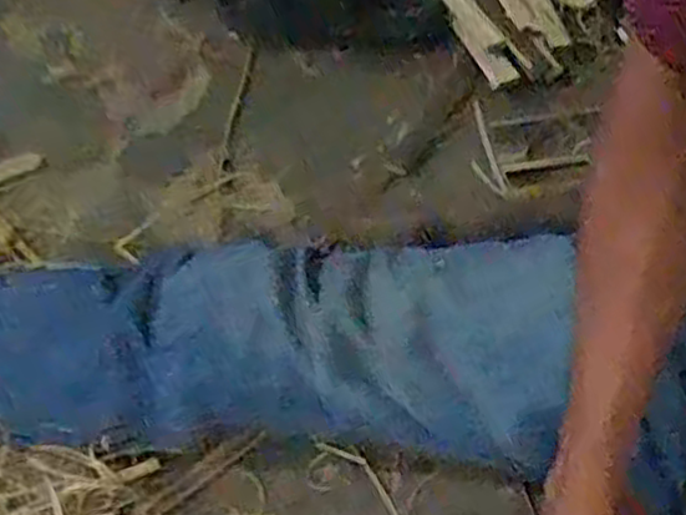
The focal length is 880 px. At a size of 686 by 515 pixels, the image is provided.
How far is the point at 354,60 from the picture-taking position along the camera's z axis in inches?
39.68

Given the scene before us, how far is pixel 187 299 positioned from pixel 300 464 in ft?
0.555

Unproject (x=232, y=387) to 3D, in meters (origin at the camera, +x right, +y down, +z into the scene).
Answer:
(-0.072, 0.090, 0.618)

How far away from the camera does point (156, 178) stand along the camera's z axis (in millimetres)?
915

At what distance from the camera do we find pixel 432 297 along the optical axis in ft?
1.789

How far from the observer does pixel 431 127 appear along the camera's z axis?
88.4 centimetres

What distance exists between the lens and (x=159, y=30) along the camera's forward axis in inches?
42.84

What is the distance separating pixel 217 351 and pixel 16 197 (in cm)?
39.4

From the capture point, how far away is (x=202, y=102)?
40.28 inches

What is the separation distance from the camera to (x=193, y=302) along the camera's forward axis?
60.0 cm

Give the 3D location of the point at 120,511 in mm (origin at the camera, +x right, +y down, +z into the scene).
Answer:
(-165, 195, 694)

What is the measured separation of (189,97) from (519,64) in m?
0.358

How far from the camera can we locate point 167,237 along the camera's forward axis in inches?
34.45

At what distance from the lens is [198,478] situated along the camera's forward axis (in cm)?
70.4

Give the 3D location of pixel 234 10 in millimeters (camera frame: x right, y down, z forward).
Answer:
(-98, -240, 952)

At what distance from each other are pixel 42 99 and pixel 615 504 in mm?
820
